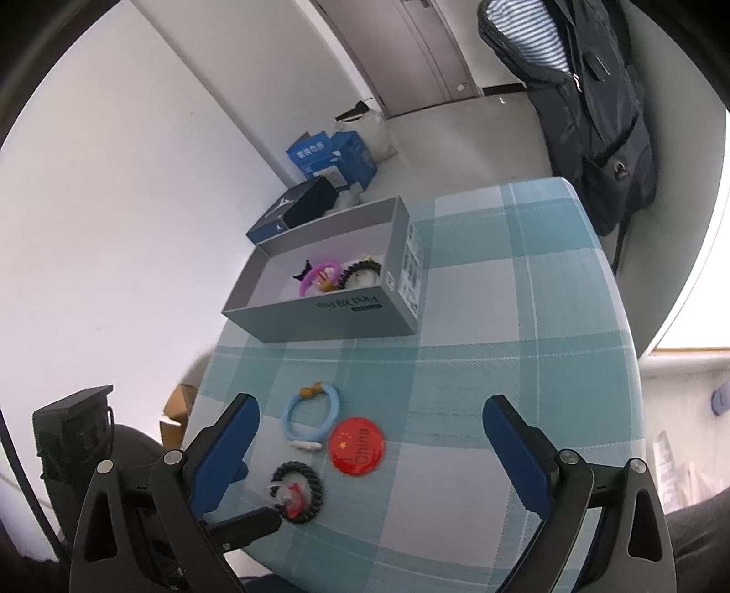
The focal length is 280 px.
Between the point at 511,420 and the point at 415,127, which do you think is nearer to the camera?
the point at 511,420

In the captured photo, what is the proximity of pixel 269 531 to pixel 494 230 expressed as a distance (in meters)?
0.284

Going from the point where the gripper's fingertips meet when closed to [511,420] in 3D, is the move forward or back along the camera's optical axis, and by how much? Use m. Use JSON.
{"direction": "back", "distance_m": 0.047}

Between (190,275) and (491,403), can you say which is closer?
(491,403)

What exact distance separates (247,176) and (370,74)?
160.7 cm

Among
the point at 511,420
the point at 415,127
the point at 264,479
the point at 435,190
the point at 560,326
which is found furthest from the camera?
the point at 415,127

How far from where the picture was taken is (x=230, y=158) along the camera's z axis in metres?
0.964

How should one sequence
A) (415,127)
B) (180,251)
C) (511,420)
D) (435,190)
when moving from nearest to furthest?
1. (511,420)
2. (180,251)
3. (435,190)
4. (415,127)

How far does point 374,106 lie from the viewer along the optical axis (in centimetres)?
192.0

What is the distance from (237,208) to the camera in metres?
1.032

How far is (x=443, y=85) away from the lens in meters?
1.627

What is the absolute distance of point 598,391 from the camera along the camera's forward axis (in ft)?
0.404

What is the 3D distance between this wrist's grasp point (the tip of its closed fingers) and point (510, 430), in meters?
0.067

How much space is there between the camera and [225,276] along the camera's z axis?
100.9 cm

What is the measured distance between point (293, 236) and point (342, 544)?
282 millimetres

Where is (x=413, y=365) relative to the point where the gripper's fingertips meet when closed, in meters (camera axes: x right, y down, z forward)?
(0.028, -0.001, 0.071)

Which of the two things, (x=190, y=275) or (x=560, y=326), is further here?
(x=190, y=275)

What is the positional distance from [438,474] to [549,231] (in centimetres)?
20.8

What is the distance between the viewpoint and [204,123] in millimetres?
816

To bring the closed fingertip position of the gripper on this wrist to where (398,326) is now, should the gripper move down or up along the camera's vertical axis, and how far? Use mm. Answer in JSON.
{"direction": "up", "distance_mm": 29}

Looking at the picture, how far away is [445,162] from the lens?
3.844 feet

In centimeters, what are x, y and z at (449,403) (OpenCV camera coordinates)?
(4.9, 5.7, 17.2)

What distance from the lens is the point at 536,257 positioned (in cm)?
19.4

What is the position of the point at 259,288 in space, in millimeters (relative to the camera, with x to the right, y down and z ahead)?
(-128, -31, 298)

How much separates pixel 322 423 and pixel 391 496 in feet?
0.266

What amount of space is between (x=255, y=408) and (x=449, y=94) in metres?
2.488

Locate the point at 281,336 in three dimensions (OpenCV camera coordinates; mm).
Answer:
(-90, 20, 267)
